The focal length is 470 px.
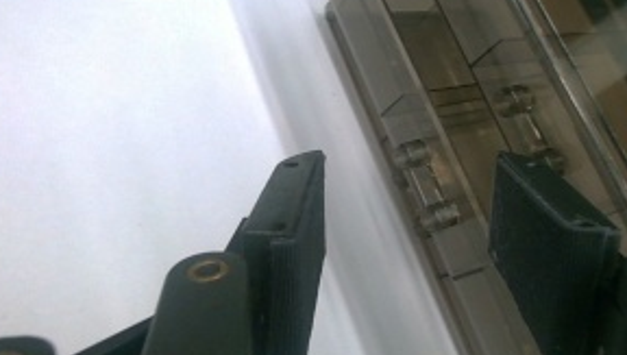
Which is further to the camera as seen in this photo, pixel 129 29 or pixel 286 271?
pixel 129 29

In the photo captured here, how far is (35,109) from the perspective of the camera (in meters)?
0.180

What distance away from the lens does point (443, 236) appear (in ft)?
0.667

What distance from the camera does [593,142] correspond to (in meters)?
0.142

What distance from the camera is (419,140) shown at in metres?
0.203

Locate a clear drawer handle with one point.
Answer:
(423,190)

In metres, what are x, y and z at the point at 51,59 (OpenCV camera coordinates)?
(-0.100, -0.045, 0.189)

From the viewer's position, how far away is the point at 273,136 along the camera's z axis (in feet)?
0.702

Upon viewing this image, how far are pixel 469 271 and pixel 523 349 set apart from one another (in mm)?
37

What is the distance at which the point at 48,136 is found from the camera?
0.584 ft

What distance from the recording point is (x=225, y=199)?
0.638 ft

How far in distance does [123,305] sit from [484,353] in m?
0.143

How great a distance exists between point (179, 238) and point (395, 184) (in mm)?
103

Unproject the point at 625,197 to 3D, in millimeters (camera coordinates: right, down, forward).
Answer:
(96, 6, 137)

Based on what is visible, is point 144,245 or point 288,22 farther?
point 288,22

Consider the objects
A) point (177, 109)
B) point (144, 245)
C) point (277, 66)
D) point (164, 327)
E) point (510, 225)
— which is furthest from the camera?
point (277, 66)

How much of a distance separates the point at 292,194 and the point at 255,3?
0.180 metres

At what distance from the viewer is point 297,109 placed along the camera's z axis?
224mm
